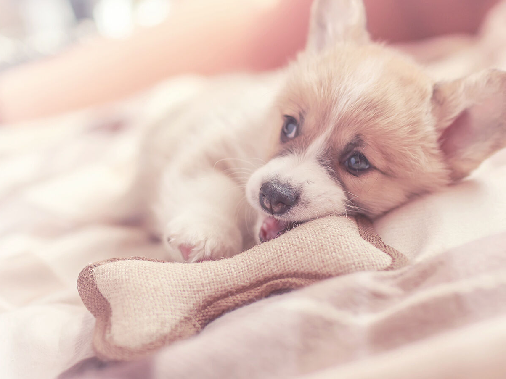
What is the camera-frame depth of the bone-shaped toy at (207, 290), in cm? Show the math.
Opposite edges: (93, 338), (407, 259)
True size parallel to the image plane ≈ 15.0 cm
Size in the image = sqrt((407 - 93)^2 + (338 - 259)^2) = 324 px
Focal length ≈ 830 px
Depth = focal length * true size / size in the image = 830 * 15.0 / 324 = 38.4 cm
